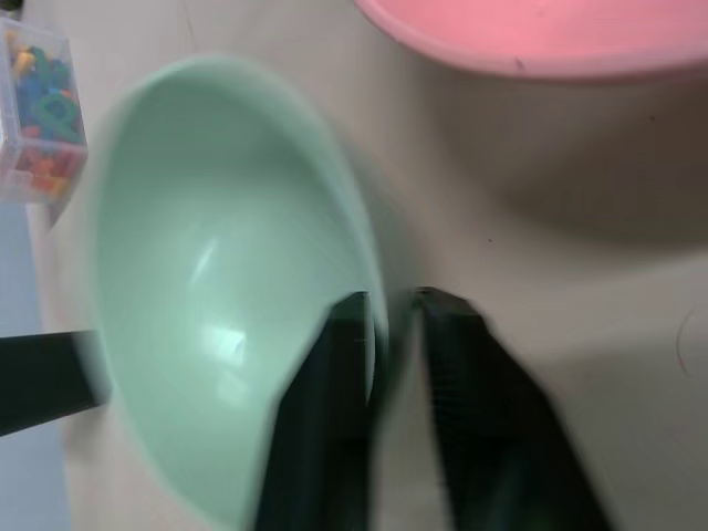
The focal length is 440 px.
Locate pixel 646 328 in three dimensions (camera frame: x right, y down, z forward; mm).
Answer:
(67, 14, 100)

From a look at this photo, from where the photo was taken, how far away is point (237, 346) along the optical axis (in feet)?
0.565

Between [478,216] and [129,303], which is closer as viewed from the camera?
[478,216]

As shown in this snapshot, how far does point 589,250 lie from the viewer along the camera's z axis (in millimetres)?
107

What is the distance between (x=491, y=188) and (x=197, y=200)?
101mm

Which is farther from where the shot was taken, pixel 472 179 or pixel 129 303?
pixel 129 303

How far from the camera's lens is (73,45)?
433 mm

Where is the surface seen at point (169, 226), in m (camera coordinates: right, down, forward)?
(-0.069, -0.016, 0.163)

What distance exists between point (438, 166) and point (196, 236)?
0.094 metres

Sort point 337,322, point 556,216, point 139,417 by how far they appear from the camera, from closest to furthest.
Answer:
point 337,322, point 556,216, point 139,417

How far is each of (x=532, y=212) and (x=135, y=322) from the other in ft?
0.477

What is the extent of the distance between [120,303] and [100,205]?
0.038 m

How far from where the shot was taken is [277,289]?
163 mm

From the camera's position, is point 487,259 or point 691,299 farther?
point 487,259

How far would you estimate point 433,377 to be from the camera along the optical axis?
84 mm

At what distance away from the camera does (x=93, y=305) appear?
16.1cm

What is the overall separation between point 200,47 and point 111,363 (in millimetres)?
180

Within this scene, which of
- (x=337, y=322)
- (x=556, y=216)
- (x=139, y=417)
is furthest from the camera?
(x=139, y=417)

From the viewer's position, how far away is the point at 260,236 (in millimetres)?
161

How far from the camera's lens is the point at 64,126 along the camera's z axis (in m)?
0.386

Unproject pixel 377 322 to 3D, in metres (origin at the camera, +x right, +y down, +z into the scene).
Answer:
(0.005, 0.012, 0.098)

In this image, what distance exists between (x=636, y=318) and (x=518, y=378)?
0.170ft

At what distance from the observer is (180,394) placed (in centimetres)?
16.5
